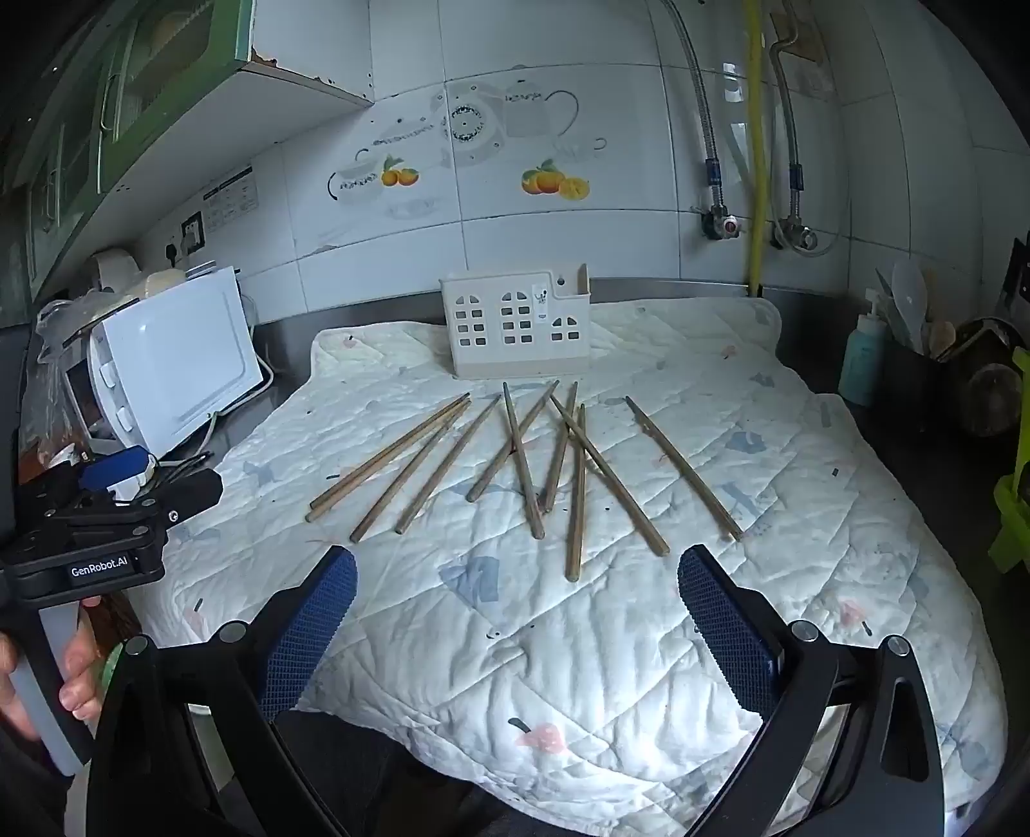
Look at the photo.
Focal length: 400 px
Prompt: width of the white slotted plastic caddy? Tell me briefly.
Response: The span of the white slotted plastic caddy from edge to edge is 0.188 m.

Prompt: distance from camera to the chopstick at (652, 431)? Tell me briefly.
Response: The estimated depth of the chopstick at (652, 431) from the camera is 0.375 m.

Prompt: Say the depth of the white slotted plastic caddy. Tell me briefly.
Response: Along the camera's viewing axis, the white slotted plastic caddy is 0.501 m out.

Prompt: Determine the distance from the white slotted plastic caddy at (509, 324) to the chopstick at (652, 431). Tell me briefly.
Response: Straight-line distance, the white slotted plastic caddy at (509, 324) to the chopstick at (652, 431): 0.237 m.

